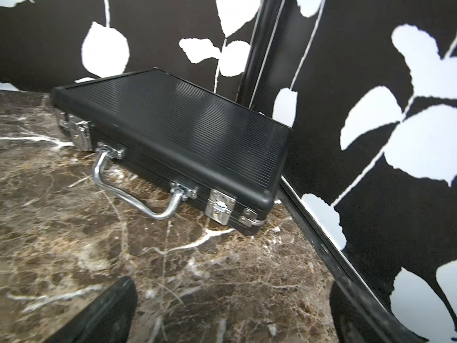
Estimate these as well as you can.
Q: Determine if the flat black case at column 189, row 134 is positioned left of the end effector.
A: Yes
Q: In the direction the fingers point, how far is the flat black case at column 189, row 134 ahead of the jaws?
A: 7.1 inches
